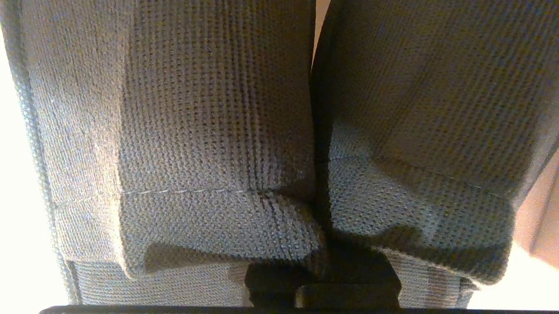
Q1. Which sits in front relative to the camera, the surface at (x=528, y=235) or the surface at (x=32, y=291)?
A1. the surface at (x=528, y=235)

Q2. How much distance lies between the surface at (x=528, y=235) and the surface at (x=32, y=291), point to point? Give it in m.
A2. approximately 0.460 m

